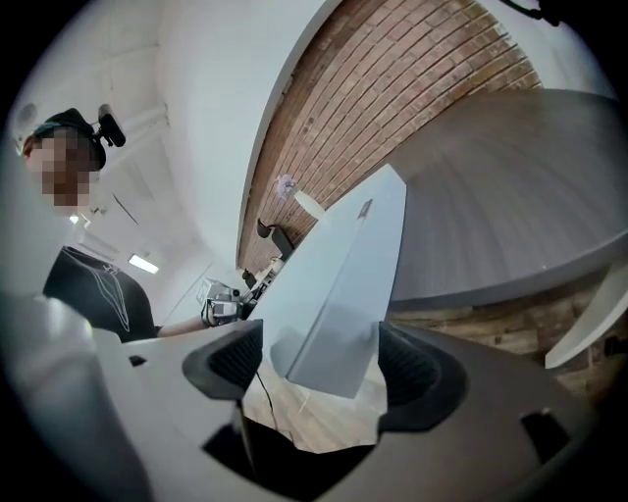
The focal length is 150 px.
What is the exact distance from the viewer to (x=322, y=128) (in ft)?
2.32

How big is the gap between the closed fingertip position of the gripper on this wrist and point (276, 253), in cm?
220.0

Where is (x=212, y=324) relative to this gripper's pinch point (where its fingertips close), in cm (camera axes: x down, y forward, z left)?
(10.6, 15.6, 21.8)

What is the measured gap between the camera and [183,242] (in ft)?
11.65

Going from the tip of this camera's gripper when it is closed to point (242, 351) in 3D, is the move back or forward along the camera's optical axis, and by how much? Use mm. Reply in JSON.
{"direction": "back", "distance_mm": 46}

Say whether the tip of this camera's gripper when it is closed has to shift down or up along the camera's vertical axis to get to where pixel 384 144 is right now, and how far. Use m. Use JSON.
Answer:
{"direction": "up", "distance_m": 0.602}

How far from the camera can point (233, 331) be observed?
6.1 centimetres

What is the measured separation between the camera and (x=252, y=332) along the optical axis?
0.07 m

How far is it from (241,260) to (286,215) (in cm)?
259.2

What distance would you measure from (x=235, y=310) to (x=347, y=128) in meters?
0.92

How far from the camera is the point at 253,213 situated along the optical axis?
1.69 metres

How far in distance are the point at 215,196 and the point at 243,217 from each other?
1.469ft

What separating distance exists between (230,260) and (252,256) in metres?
1.26

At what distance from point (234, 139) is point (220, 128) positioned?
6.65 inches

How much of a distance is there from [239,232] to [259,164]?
1306mm

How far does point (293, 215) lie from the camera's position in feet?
4.60

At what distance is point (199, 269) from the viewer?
3871 millimetres

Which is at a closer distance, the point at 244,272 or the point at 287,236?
the point at 287,236

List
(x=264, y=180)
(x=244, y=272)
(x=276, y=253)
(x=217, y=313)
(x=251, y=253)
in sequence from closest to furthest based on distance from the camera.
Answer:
(x=217, y=313) → (x=264, y=180) → (x=276, y=253) → (x=251, y=253) → (x=244, y=272)

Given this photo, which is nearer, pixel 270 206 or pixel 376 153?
pixel 376 153

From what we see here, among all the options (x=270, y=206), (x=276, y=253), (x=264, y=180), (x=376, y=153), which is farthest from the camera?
(x=276, y=253)

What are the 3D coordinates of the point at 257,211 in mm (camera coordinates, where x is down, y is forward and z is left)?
(-459, 1628, 685)

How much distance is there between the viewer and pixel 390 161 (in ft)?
1.76

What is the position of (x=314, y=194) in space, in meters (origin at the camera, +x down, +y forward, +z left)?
(-0.433, 1.101, 0.015)

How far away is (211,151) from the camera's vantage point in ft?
3.35

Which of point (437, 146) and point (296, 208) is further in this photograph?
point (296, 208)

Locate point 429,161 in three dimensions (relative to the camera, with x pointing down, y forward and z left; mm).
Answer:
(-199, 253, -251)
